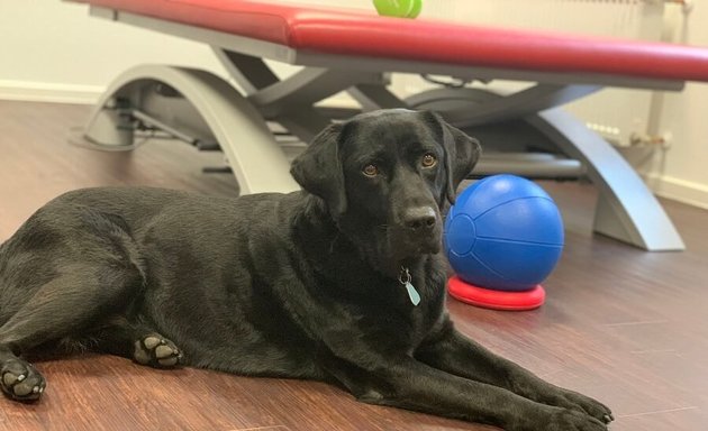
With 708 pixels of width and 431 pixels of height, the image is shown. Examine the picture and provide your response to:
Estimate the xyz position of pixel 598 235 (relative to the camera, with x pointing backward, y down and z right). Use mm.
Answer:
(-3656, 85, 1057)

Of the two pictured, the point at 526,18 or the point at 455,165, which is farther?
the point at 526,18

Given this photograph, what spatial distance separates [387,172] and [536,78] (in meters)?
1.48

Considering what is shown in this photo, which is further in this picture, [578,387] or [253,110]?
[253,110]

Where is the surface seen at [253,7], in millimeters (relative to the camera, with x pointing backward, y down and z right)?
(-2721, -671, -324)

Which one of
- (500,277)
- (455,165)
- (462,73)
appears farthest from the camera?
(462,73)

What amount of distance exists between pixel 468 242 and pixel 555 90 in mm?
1491

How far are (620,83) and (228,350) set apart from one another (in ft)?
6.61

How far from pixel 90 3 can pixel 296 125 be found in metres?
1.42

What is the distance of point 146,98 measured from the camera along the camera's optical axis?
14.6 ft

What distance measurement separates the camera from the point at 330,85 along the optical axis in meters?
3.39

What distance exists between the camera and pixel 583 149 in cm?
372

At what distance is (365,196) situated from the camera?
5.62ft

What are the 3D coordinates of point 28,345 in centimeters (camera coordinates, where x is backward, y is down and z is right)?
(-169, 26, -65)

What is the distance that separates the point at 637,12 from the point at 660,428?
136 inches

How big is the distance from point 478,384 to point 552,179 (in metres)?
2.40

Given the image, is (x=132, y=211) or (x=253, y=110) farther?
(x=253, y=110)

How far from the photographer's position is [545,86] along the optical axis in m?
3.74

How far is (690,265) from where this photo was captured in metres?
3.26

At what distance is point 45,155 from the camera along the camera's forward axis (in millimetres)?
4145

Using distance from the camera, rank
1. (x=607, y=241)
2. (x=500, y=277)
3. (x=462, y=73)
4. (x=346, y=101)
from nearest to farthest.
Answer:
(x=500, y=277) < (x=462, y=73) < (x=607, y=241) < (x=346, y=101)

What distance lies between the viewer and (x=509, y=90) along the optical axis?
200 inches

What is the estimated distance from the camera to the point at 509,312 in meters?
2.44
